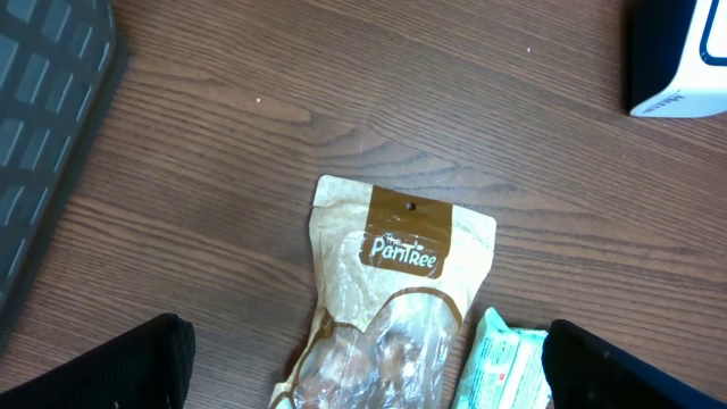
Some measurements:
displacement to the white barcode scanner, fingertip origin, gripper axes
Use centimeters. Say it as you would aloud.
Right: twenty-four centimetres, up: three centimetres, forward: twenty-two centimetres.
